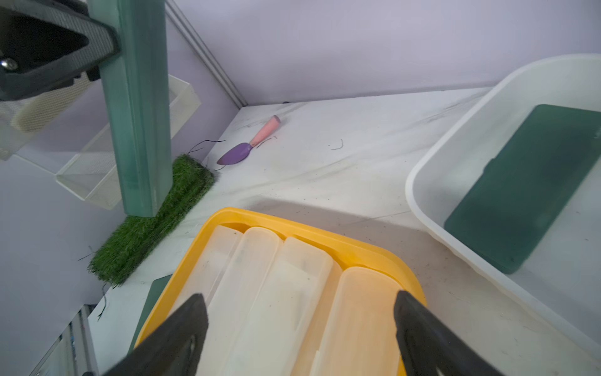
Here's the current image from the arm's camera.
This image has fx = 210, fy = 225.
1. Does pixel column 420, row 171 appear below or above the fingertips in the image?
In the image, pixel column 420, row 171 is above the fingertips.
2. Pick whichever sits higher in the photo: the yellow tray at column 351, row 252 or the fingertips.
The yellow tray at column 351, row 252 is higher in the photo.
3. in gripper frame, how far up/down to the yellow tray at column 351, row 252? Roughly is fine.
The up/down offset of the yellow tray at column 351, row 252 from the tool axis, in the gripper frame, is 9 cm down.
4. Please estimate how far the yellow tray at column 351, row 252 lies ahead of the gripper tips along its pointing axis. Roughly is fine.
It's 12 cm.
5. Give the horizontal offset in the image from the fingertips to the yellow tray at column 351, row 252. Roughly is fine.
Roughly 6 cm right for the yellow tray at column 351, row 252.
